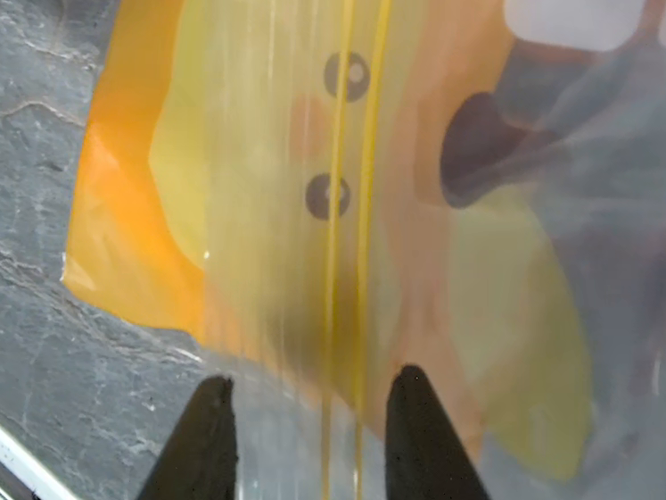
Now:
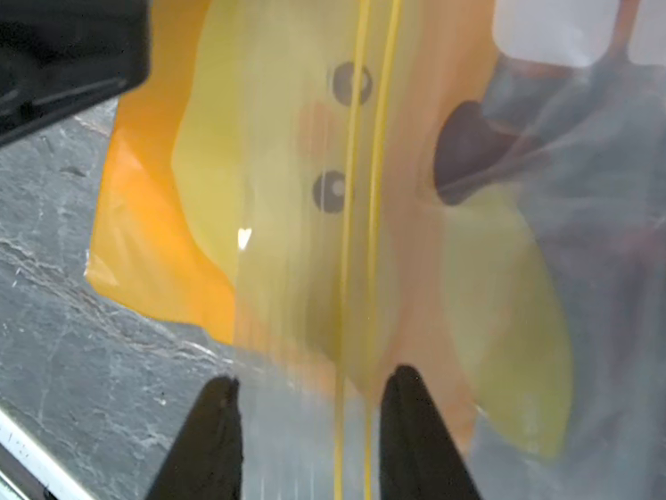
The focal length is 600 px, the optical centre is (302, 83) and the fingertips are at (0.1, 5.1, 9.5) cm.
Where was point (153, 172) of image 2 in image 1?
[130, 170]
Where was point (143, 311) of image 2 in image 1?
[126, 315]
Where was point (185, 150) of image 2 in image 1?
[164, 146]
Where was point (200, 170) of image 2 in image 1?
[179, 168]
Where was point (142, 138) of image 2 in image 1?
[117, 133]
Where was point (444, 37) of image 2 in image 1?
[449, 21]
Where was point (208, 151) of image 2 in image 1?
[188, 147]
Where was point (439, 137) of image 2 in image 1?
[446, 133]
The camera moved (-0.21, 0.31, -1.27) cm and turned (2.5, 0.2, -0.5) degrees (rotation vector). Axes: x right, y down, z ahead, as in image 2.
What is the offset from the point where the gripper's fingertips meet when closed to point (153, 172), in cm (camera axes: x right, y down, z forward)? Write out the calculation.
In image 1: (130, 170)
Lens distortion: small
With the camera's turn undone = (130, 170) rotated by (-2.5, -0.2, 0.5) degrees = (126, 195)
Parallax in x = 126 - 153 = -27 px
Pixels from centre = 126 - 302 = -176 px
Depth = (focal length * move right - pixels from centre * move ahead) / parallax = (600 * (-0.21) - (-176) * (-1.27)) / (-27) = (-126 - 223.52) / (-27) = -349.52 / (-27) = 12.9 cm
Right of the camera = (x - centre x) * depth / focal length = (153 - 302) * 12.9 / 600 = -3.2 cm
Down from the camera = (y - centre y) * depth / focal length = (172 - 83) * 12.9 / 600 = 1.9 cm
Offset = (right, down, depth) - fingertips = (-3.2, 1.9, 12.9) - (0.1, 5.1, 9.5) = (-3.3, -3.2, 3.4) cm
Between the fingers? no
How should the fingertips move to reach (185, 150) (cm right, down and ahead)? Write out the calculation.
In image 1: (164, 146)
Lens distortion: small
With the camera's turn undone = (164, 146) rotated by (-2.5, -0.2, 0.5) degrees = (160, 171)
Parallax in x = 160 - 185 = -25 px
Pixels from centre = 160 - 302 = -142 px
Depth = (focal length * move right - pixels from centre * move ahead) / parallax = (600 * (-0.21) - (-142) * (-1.27)) / (-25) = (-126 - 180.34) / (-25) = -306.34 / (-25) = 12.3 cm
Right of the camera = (x - centre x) * depth / focal length = (185 - 302) * 12.3 / 600 = -2.4 cm
Down from the camera = (y - centre y) * depth / focal length = (150 - 83) * 12.3 / 600 = 1.4 cm
Offset = (right, down, depth) - fingertips = (-2.4, 1.4, 12.3) - (0.1, 5.1, 9.5) = (-2.5, -3.7, 2.8) cm
Between the fingers? no
